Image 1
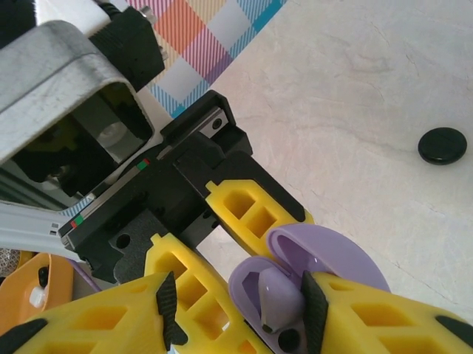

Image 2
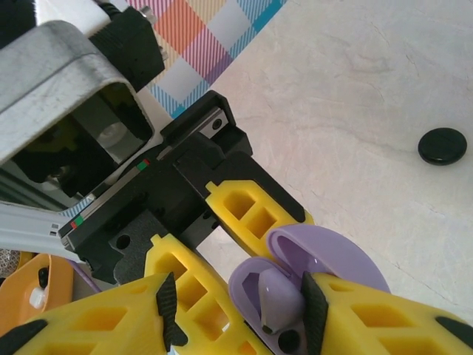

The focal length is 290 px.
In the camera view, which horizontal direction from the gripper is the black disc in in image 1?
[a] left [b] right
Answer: b
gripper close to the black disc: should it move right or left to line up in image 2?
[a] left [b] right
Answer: b
